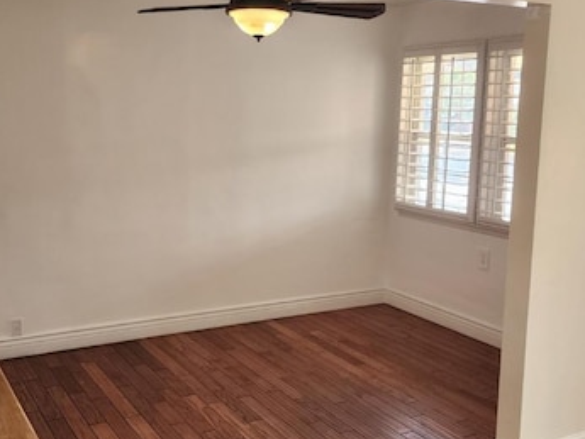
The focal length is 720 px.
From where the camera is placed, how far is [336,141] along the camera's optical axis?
212 inches

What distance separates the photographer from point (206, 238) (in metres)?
4.90

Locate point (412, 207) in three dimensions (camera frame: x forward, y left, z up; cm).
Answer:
(542, -90, 9)

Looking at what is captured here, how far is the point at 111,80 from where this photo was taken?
438cm

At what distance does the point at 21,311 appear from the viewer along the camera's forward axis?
4.32 meters

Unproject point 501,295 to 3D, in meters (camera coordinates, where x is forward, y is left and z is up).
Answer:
(4.72, -1.36, -0.50)

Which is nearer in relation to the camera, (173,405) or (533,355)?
(533,355)

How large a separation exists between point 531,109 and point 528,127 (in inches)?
3.0

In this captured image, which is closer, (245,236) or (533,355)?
(533,355)

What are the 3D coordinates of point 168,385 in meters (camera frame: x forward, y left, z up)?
(3.97, 0.69, -0.92)

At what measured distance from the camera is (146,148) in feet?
15.0

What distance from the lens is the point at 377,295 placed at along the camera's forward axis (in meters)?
5.77

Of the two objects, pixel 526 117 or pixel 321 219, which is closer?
pixel 526 117

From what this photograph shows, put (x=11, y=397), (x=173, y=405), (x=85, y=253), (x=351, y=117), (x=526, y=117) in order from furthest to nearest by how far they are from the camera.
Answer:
(x=351, y=117) → (x=85, y=253) → (x=173, y=405) → (x=526, y=117) → (x=11, y=397)

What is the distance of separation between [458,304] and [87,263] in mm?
2560

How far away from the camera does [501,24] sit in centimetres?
451

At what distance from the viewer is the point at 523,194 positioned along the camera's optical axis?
116 inches

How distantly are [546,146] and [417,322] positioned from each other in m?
2.65

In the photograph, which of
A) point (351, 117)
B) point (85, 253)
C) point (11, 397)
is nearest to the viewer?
point (11, 397)

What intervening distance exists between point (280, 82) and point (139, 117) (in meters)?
1.07

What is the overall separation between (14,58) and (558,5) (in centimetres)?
291

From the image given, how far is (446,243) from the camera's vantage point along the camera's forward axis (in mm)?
5132

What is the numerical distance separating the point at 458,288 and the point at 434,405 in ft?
4.57
